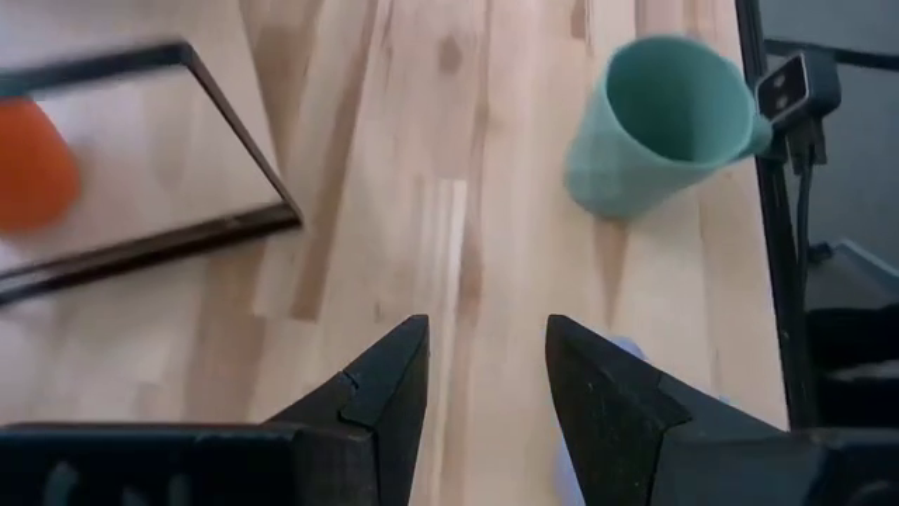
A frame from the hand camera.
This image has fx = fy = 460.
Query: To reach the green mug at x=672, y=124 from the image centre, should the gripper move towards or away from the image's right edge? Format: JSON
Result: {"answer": "towards"}
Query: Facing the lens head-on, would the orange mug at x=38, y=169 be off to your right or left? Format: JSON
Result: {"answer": "right"}
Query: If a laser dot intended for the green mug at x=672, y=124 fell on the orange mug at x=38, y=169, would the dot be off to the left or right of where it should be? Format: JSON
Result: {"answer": "left"}
